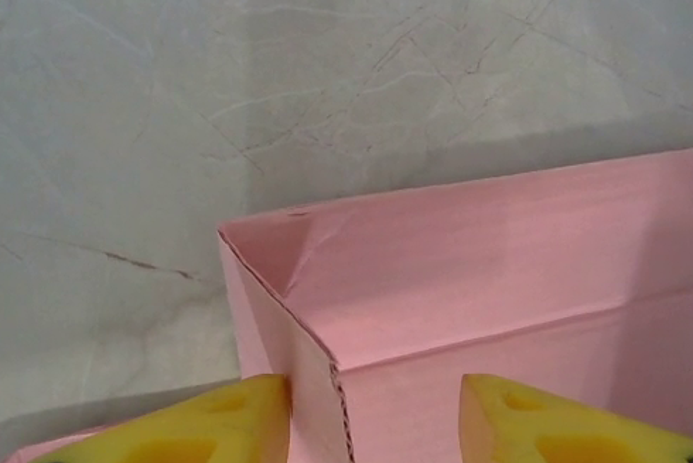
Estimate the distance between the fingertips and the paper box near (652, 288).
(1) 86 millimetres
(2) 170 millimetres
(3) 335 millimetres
1
